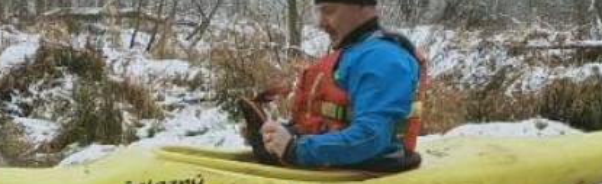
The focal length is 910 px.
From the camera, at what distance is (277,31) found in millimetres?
10948

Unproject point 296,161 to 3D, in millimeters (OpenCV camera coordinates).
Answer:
(-17, 275, 3604)

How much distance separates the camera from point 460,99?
29.8 feet

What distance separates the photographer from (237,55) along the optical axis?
10.1 meters

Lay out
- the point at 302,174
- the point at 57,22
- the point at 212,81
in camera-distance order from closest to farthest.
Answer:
the point at 302,174 < the point at 212,81 < the point at 57,22

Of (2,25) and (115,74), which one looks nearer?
(115,74)

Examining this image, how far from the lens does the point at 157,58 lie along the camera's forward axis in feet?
38.2

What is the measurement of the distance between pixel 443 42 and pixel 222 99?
8.98 feet

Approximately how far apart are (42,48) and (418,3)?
459cm

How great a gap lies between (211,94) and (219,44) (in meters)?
0.95

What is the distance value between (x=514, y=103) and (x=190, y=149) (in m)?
5.73

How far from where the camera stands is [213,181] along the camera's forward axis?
3.51 metres

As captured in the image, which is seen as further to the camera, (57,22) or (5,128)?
(57,22)

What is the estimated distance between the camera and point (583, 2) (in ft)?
62.1

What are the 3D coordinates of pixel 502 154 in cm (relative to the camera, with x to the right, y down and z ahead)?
(86, 27, 392)

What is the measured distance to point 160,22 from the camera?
13268mm

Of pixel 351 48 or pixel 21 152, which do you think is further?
pixel 21 152

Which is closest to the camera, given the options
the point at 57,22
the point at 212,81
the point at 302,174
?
the point at 302,174

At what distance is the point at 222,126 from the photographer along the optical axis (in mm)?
8690

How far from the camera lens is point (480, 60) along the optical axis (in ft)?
32.3

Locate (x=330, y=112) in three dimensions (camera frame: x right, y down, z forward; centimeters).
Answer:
(12, 8, 369)

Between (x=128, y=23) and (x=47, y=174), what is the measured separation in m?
12.1

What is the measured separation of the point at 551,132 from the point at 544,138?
9.40 feet
